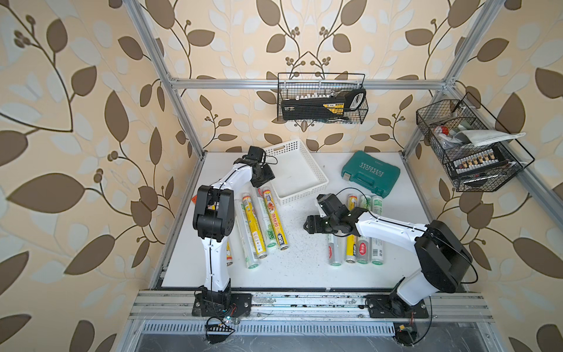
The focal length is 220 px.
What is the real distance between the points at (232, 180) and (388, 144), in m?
0.949
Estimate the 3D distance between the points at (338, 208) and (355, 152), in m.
0.573
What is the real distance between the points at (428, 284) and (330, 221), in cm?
31.2
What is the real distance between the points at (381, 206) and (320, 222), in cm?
34.3
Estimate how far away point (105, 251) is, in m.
0.659
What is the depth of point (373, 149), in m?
1.250
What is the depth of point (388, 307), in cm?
74.5
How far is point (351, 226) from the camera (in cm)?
63.6
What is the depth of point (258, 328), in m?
0.716
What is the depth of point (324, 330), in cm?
71.4
